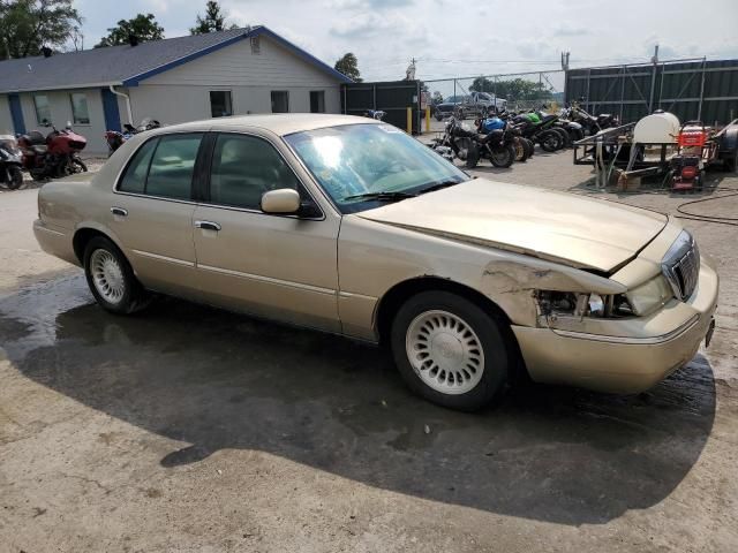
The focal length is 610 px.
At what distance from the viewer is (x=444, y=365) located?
11.5 ft

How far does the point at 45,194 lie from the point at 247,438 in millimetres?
3546

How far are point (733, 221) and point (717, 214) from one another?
567mm

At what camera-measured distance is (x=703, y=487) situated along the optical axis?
9.20ft

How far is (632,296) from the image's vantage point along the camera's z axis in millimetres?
2969

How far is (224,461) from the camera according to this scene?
319cm

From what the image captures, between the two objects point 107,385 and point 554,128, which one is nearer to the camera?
point 107,385

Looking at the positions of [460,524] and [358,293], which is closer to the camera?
[460,524]

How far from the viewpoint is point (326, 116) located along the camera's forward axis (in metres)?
4.62

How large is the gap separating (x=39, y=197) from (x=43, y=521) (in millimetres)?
3731

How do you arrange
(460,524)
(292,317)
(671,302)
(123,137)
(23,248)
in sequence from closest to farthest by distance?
(460,524)
(671,302)
(292,317)
(23,248)
(123,137)

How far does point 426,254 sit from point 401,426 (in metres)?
0.98

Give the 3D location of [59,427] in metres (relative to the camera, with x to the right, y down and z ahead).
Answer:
(-1.82, 0.89, 3.59)

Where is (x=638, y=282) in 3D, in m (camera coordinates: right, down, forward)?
(1.32, 0.03, 3.00)

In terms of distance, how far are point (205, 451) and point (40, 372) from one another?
5.98 ft

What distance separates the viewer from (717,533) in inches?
99.3

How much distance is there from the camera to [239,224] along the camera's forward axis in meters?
4.09

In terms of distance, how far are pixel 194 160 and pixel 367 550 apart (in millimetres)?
3043

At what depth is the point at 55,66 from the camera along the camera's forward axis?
27.6 meters

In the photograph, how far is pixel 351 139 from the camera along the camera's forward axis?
4.29 m

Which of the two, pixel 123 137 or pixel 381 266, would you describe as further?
pixel 123 137

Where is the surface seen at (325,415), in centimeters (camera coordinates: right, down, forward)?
(-26, 82, 360)

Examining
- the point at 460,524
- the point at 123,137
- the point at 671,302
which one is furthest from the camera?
the point at 123,137
